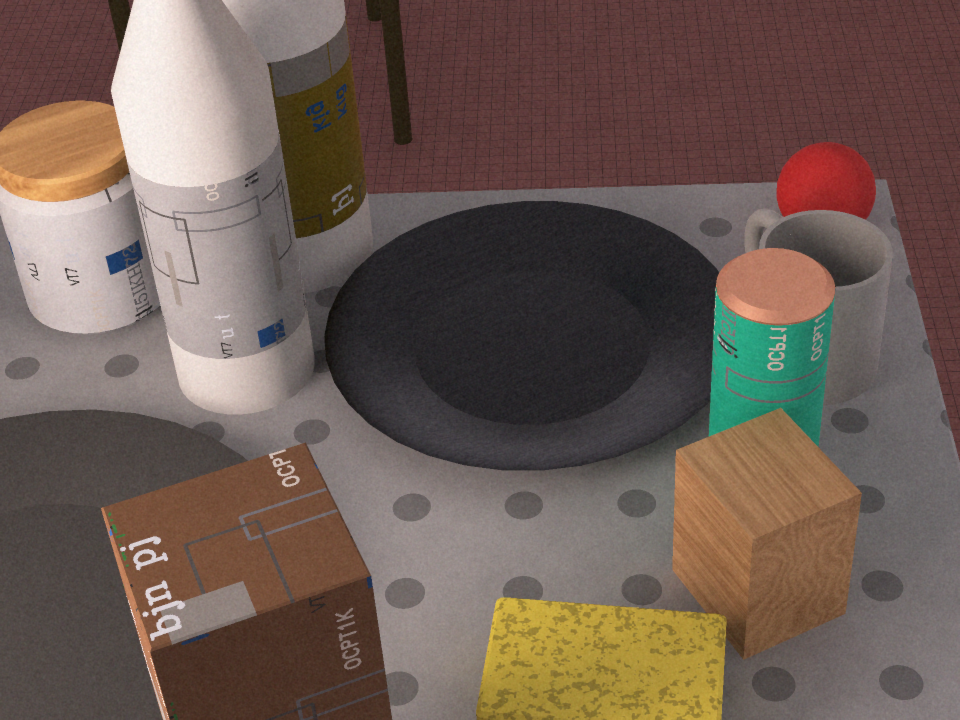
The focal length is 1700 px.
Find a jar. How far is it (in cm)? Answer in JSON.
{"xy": [75, 219], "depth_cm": 91.0}
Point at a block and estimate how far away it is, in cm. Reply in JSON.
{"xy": [764, 531], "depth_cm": 72.0}
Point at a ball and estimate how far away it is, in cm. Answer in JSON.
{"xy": [826, 181], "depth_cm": 95.8}
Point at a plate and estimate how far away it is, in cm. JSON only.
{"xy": [527, 335], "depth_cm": 94.2}
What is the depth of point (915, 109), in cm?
259.9
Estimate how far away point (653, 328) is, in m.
0.939
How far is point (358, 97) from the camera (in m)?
2.711
